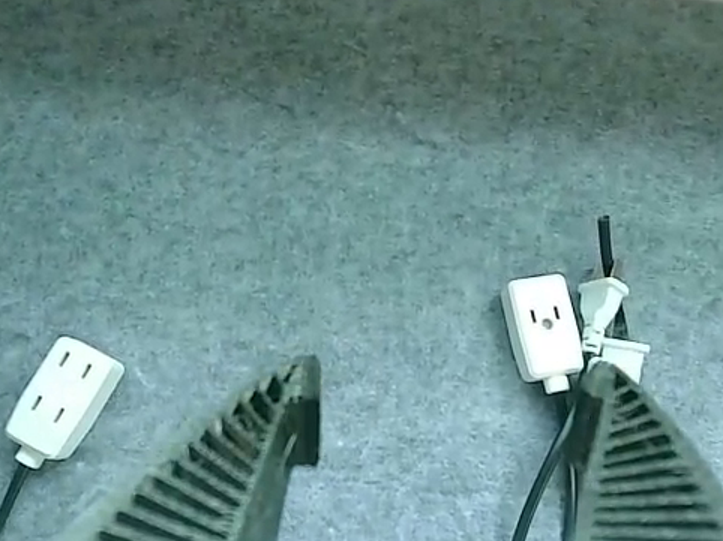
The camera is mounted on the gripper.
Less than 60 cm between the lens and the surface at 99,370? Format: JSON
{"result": true}

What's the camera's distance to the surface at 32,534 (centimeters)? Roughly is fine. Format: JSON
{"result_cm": 30}

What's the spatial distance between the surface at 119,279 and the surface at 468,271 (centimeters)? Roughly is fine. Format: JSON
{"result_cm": 18}

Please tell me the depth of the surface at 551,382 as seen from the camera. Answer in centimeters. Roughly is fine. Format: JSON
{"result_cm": 32}

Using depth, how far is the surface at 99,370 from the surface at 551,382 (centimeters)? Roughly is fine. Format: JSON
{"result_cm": 21}

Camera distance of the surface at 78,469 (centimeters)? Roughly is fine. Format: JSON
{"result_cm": 31}

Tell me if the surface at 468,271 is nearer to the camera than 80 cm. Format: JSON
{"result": true}

